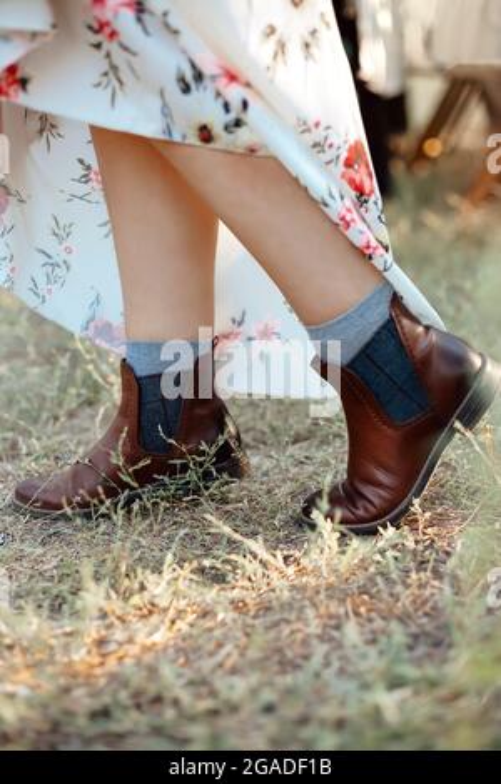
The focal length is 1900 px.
Question: How far from the camera would you say the brown leather ankle boot seen at x=139, y=466 is? A rough figure will do. Write numbers in words.
Answer: Two hundred seven centimetres

Question: Range to the spot at pixel x=298, y=207? A rough figure will do. Write numbers in words.
Answer: One hundred eighty-eight centimetres

Question: Now find how far the boot sole seen at x=146, y=492 is from the brown leather ankle boot seen at x=139, y=466. A rough figure will do. Write numbers in words.
Answer: Four centimetres

